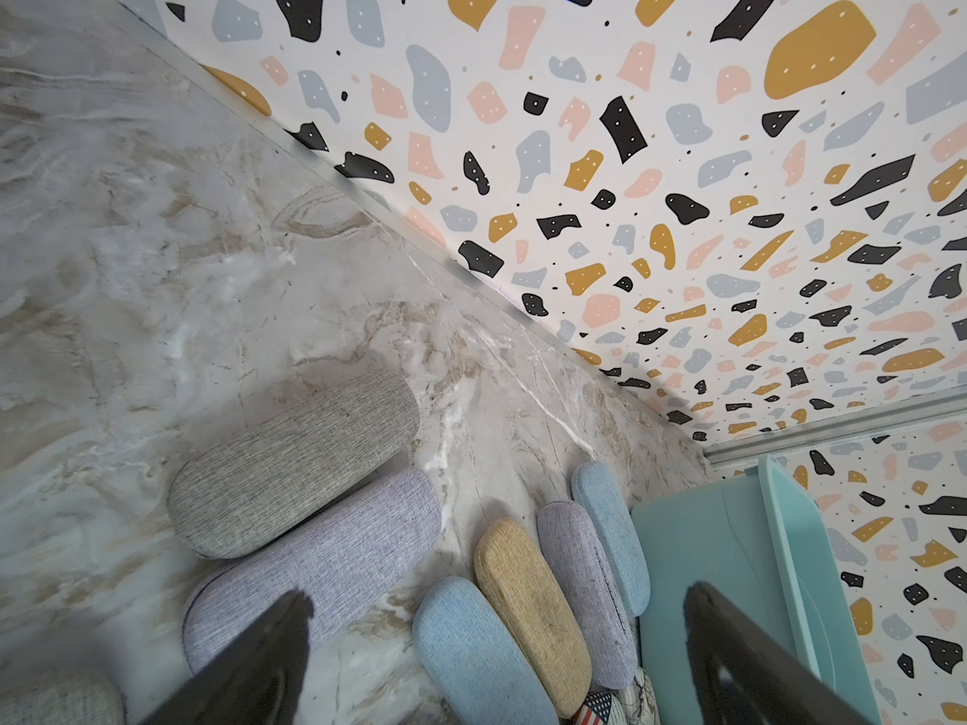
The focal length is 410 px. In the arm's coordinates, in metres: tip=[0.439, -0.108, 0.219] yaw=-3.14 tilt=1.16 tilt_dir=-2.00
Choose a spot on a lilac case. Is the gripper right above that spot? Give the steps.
Lilac case: at (324, 551)
Where the gripper would land: (239, 616)
Gap right in the picture ≈ 0.026 m
Gap up in the picture ≈ 0.030 m
Picture right, in the arm's axes = (cos(yaw), sin(yaw)) = (cos(-3.14), sin(-3.14)) = (-1.000, -0.002)
Picture up, in the arm's axes = (-sin(yaw), cos(yaw)) = (0.002, -1.000)
Move = gap right · picture right + gap up · picture up = 0.026 · (-1.000, -0.002) + 0.030 · (0.002, -1.000) = (-0.026, -0.030) m
Target = tip + move = (0.439, -0.108) + (-0.026, -0.030) = (0.413, -0.138) m
Distance to move = √((-0.026)² + (-0.030)²) = 0.040 m
Lined up (within 0.02 m)? 0.040 ≥ 0.02, so no
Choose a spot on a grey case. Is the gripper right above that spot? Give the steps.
Grey case: at (298, 464)
Where the gripper would land: (239, 616)
Gap right in the picture ≈ 0.001 m
Gap up in the picture ≈ 0.072 m
Picture right, in the arm's axes = (cos(yaw), sin(yaw)) = (cos(-3.14), sin(-3.14)) = (-1.000, -0.002)
Picture up, in the arm's axes = (-sin(yaw), cos(yaw)) = (0.002, -1.000)
Move = gap right · picture right + gap up · picture up = 0.001 · (-1.000, -0.002) + 0.072 · (0.002, -1.000) = (-0.001, -0.072) m
Target = tip + move = (0.439, -0.108) + (-0.001, -0.072) = (0.438, -0.180) m
Distance to move = √((-0.001)² + (-0.072)²) = 0.072 m
Lined up (within 0.02 m)? 0.072 ≥ 0.02, so no
